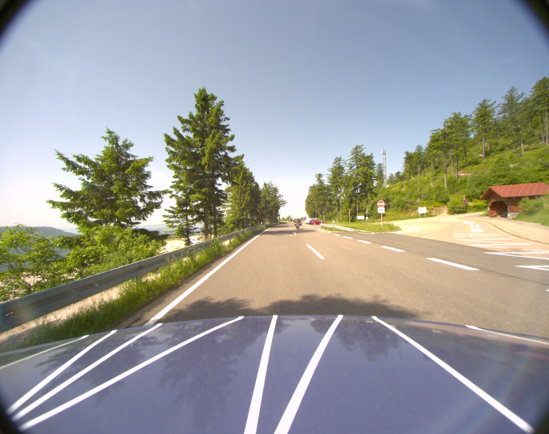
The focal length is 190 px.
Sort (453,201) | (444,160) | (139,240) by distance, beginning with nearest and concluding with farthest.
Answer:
(139,240) → (453,201) → (444,160)

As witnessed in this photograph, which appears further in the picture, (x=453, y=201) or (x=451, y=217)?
(x=453, y=201)

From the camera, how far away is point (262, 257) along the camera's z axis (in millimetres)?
8522

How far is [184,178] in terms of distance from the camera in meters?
17.7

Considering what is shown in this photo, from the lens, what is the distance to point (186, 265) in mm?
5941

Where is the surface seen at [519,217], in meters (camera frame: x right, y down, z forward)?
(27.47, -0.16, 21.70)

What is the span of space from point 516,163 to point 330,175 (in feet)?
147

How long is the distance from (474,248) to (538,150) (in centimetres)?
8563

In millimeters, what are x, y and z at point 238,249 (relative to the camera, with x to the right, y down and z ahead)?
(-2058, 1695, 10766)

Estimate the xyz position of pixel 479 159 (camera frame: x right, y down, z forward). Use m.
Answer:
(79.09, -23.13, 74.64)

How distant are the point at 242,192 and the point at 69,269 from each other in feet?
93.7

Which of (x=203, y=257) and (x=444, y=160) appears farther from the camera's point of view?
(x=444, y=160)

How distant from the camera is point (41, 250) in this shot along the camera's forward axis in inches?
207

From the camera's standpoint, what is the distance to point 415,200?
4758cm

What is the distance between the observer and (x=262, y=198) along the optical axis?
50.8 m

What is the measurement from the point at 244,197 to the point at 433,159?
1937 inches

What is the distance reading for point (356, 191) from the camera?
51.6 metres

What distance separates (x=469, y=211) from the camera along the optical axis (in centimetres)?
3938

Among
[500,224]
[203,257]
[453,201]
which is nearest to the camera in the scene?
[203,257]

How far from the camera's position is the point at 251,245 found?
12.3 metres

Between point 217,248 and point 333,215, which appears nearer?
point 217,248

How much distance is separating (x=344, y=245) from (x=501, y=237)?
9.76m

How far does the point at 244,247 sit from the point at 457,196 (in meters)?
54.3
